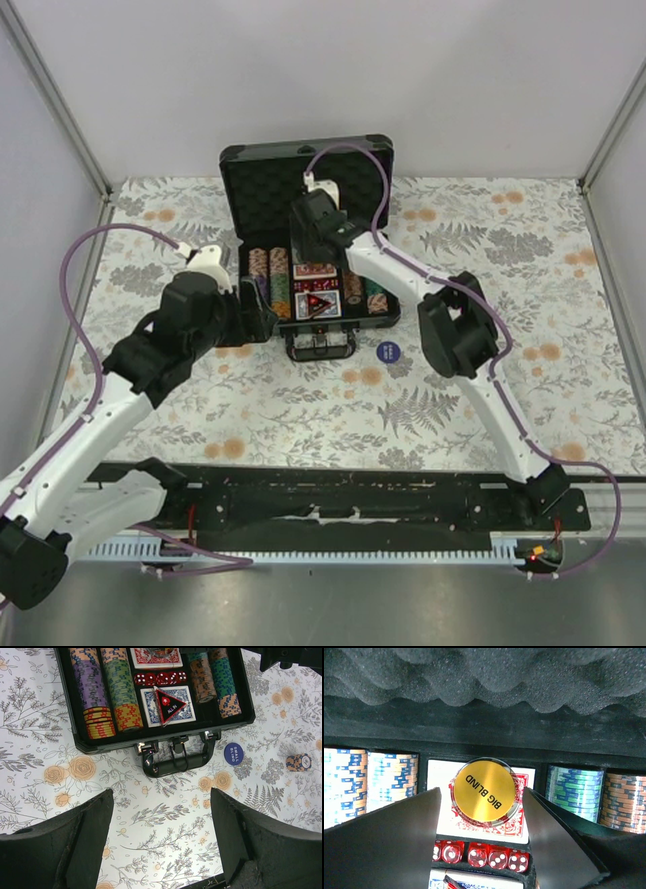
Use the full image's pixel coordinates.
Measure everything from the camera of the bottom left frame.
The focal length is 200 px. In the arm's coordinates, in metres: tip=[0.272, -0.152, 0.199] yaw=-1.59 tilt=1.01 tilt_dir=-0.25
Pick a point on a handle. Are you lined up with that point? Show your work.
Handle: pixel (167, 767)
Going straight down, the gripper lands at: (123, 792)
Offset right in the picture ≈ 0.069 m
Offset up in the picture ≈ 0.041 m
Picture right, in the arm's axes = (cos(yaw), sin(yaw)) = (cos(-1.59), sin(-1.59)) = (-0.019, -1.000)
Picture up, in the arm's axes = (-sin(yaw), cos(yaw)) = (1.000, -0.019)
Move = offset right × picture right + offset up × picture up = 0.069 × (-0.019, -1.000) + 0.041 × (1.000, -0.019) = (0.040, -0.070) m
New position = tip + move = (0.272, -0.152) + (0.040, -0.070) = (0.312, -0.222) m
Length of the move = √(0.040² + (-0.070)²) = 0.081 m
Lined up (within 0.02 m)? 0.081 ≥ 0.02, so no
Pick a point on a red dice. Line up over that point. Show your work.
Red dice: pixel (160, 678)
Going straight down, the gripper lands at: (123, 792)
Offset right in the picture ≈ 0.054 m
Offset up in the picture ≈ 0.193 m
Picture right, in the arm's axes = (cos(yaw), sin(yaw)) = (cos(-1.59), sin(-1.59)) = (-0.019, -1.000)
Picture up, in the arm's axes = (-sin(yaw), cos(yaw)) = (1.000, -0.019)
Move = offset right × picture right + offset up × picture up = 0.054 × (-0.019, -1.000) + 0.193 × (1.000, -0.019) = (0.192, -0.058) m
New position = tip + move = (0.272, -0.152) + (0.192, -0.058) = (0.464, -0.210) m
Length of the move = √(0.192² + (-0.058)²) = 0.201 m
Lined up already (within 0.02 m)? 0.201 ≥ 0.02, so no
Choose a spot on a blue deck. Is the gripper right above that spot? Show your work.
Blue deck: pixel (187, 713)
Going straight down, the gripper lands at: (123, 792)
Offset right in the picture ≈ 0.105 m
Offset up in the picture ≈ 0.137 m
Picture right, in the arm's axes = (cos(yaw), sin(yaw)) = (cos(-1.59), sin(-1.59)) = (-0.019, -1.000)
Picture up, in the arm's axes = (-sin(yaw), cos(yaw)) = (1.000, -0.019)
Move = offset right × picture right + offset up × picture up = 0.105 × (-0.019, -1.000) + 0.137 × (1.000, -0.019) = (0.135, -0.108) m
New position = tip + move = (0.272, -0.152) + (0.135, -0.108) = (0.407, -0.260) m
Length of the move = √(0.135² + (-0.108)²) = 0.173 m
Lined up (within 0.02 m)? 0.173 ≥ 0.02, so no
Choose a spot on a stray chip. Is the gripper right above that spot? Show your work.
Stray chip: pixel (298, 762)
Going straight down, the gripper lands at: (123, 792)
Offset right in the picture ≈ 0.382 m
Offset up in the picture ≈ 0.063 m
Picture right, in the arm's axes = (cos(yaw), sin(yaw)) = (cos(-1.59), sin(-1.59)) = (-0.019, -1.000)
Picture up, in the arm's axes = (-sin(yaw), cos(yaw)) = (1.000, -0.019)
Move = offset right × picture right + offset up × picture up = 0.382 × (-0.019, -1.000) + 0.063 × (1.000, -0.019) = (0.056, -0.383) m
New position = tip + move = (0.272, -0.152) + (0.056, -0.383) = (0.328, -0.535) m
Length of the move = √(0.056² + (-0.383)²) = 0.387 m
Lined up (within 0.02 m)? 0.387 ≥ 0.02, so no
